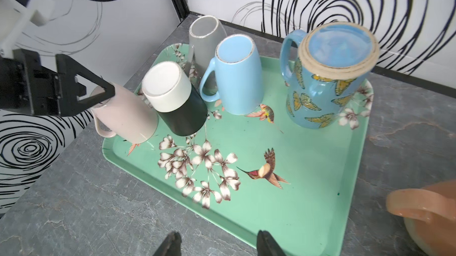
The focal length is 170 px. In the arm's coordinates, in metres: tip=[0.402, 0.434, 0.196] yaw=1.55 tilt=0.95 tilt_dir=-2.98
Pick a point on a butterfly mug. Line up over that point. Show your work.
Butterfly mug: pixel (327, 79)
Going straight down, the gripper lands at: (245, 234)
Offset right in the image: about 0.114 m
Offset up in the image: about 0.147 m
Image right, in the arm's axes = (cos(yaw), sin(yaw)) = (cos(1.55), sin(1.55)) = (0.021, 1.000)
Image up, in the arm's axes = (-sin(yaw), cos(yaw)) = (-1.000, 0.021)
Move = offset right * image right + offset up * image up = 0.114 * (0.021, 1.000) + 0.147 * (-1.000, 0.021) = (-0.145, 0.117) m
New position = tip + move = (0.402, 0.434) + (-0.145, 0.117) = (0.257, 0.551) m
Distance to move = sqrt((-0.145)^2 + 0.117^2) = 0.186 m
Lined up already (within 0.02 m)? 0.186 >= 0.02, so no
